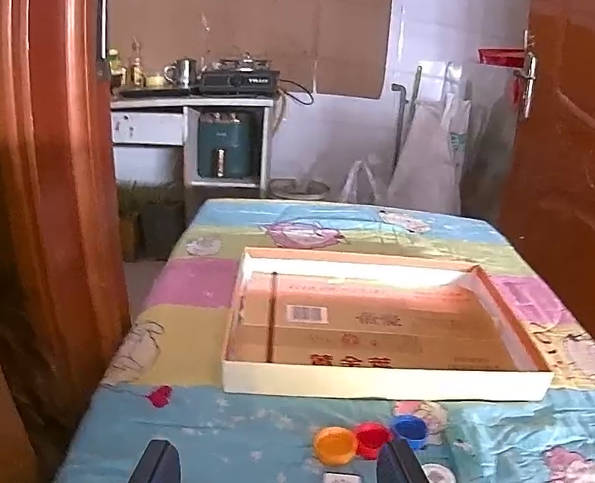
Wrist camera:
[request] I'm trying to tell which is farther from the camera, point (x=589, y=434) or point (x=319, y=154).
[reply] point (x=319, y=154)
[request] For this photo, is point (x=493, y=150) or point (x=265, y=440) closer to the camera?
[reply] point (x=265, y=440)
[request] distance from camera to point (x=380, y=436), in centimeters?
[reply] 33 centimetres
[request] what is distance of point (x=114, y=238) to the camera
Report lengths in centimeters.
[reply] 42 centimetres
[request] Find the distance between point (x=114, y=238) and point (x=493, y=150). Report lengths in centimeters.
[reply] 169 centimetres
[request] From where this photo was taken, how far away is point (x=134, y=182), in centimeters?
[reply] 217 centimetres
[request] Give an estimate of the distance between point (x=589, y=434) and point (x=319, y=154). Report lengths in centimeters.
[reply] 206 centimetres
